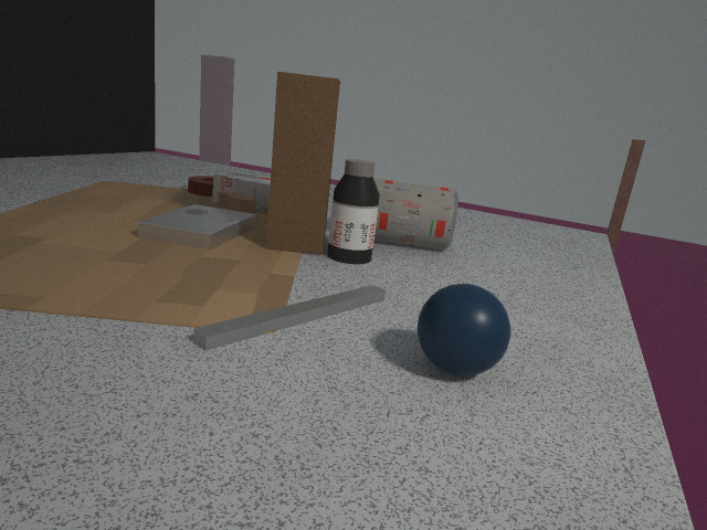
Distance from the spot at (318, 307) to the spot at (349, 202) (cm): 15.5
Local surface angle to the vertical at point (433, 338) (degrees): 0
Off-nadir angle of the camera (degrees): 73
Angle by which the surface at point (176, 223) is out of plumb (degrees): 88
